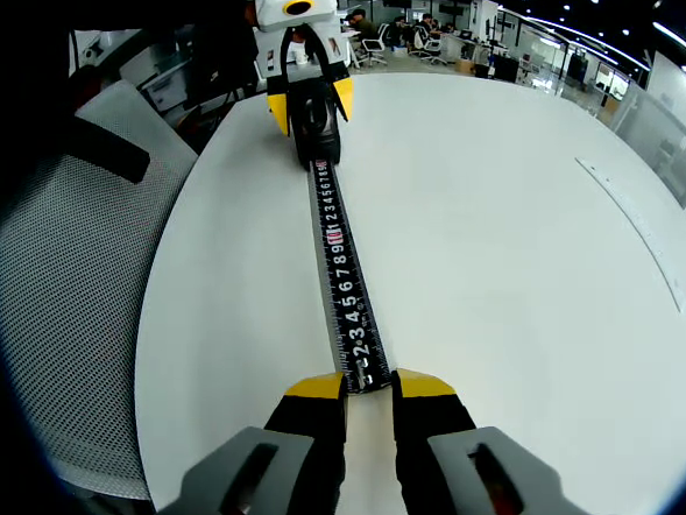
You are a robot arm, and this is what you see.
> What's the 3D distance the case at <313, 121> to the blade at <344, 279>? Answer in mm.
152mm.
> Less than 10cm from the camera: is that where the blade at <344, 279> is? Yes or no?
No.
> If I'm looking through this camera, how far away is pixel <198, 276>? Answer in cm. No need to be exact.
18cm.
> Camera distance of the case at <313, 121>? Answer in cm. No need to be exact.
21cm.
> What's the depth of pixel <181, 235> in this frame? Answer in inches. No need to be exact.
8in.
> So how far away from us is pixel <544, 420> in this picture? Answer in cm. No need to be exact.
9cm.
